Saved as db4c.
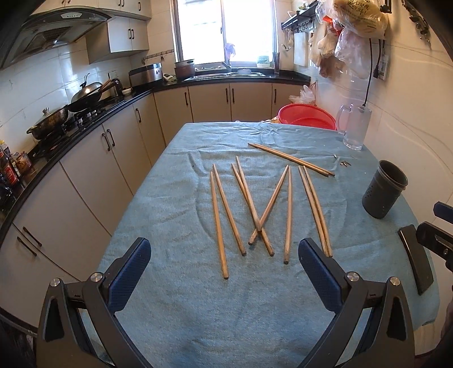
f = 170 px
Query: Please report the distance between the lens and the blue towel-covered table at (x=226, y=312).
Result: ~183 mm
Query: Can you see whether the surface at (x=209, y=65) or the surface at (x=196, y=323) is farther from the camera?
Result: the surface at (x=209, y=65)
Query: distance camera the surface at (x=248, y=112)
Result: ~1454 mm
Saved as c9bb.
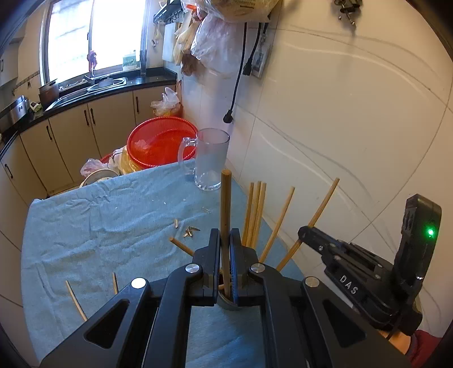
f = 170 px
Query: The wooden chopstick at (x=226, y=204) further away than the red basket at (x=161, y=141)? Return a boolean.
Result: false
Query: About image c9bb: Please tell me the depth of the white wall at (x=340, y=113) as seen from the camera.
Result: ~280 mm
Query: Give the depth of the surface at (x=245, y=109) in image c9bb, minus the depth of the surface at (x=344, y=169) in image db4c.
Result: 163 mm
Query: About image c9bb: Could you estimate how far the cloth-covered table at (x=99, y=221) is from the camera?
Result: ~342 mm
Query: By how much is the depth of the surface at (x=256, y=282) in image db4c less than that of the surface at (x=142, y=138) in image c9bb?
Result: 565 mm
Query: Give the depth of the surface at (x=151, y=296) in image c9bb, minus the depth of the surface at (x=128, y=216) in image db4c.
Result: -244 mm
